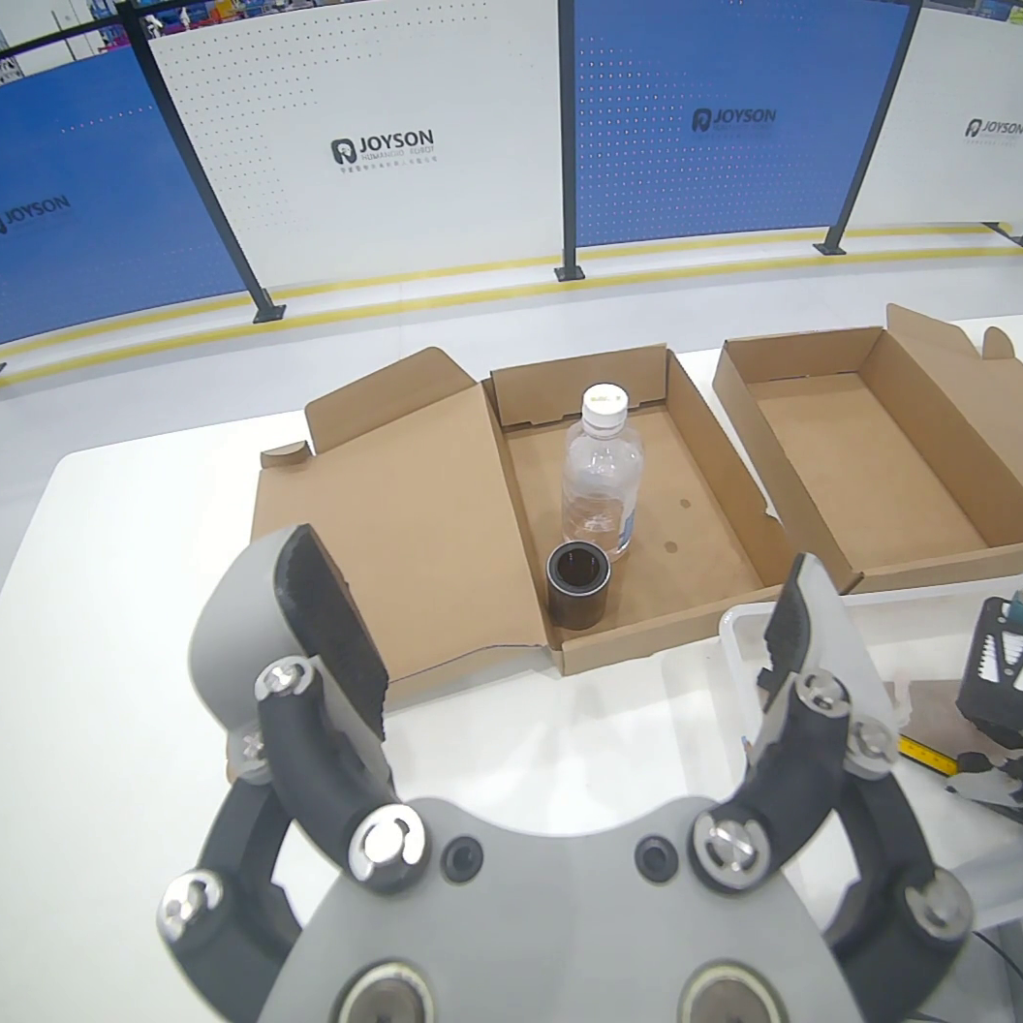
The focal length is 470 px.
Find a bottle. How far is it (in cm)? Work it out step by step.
Pixel: (604, 456)
Opposite edges: (564, 467), (640, 474)
Size in the image = sqrt((640 - 564)^2 + (474 - 467)^2) = 76 px
True size ≈ 5.7 cm
Depth = focal length * true size / size in the image = 470 * 5.7 / 76 = 35.2 cm
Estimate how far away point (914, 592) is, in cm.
32.6
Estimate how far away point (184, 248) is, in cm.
192.4
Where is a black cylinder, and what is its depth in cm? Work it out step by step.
Pixel: (579, 570)
Opposite edges: (547, 586), (607, 586)
Size in the image = 607 - 547 = 60 px
True size ≈ 4.6 cm
Depth = focal length * true size / size in the image = 470 * 4.6 / 60 = 36.0 cm
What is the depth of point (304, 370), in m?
1.967
